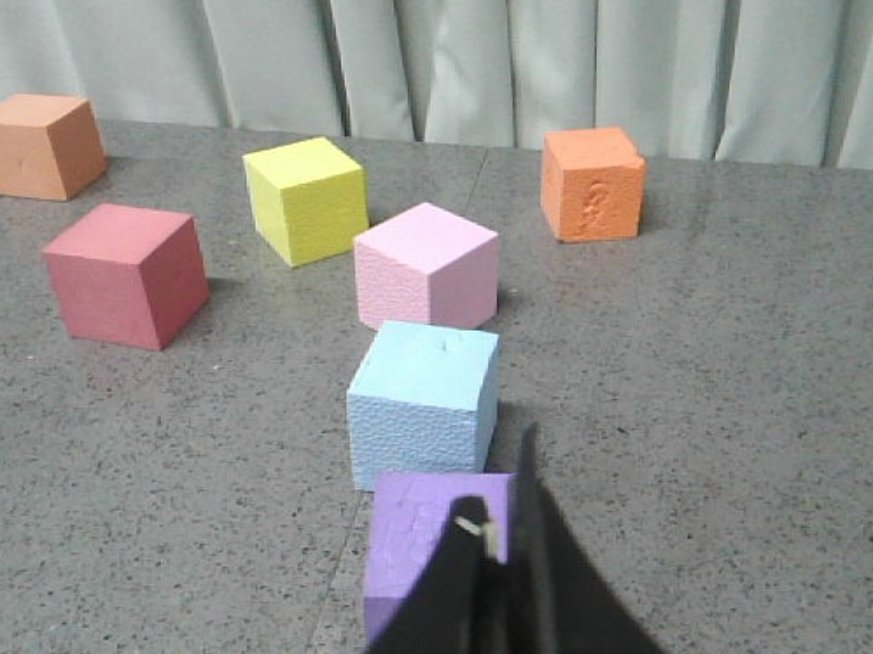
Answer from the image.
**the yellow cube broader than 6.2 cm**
yes

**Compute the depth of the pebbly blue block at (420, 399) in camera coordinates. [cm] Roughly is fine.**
The distance from the camera to the pebbly blue block at (420, 399) is 38 cm.

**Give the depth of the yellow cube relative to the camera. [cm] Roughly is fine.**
From the viewpoint of this photo, the yellow cube is 56 cm away.

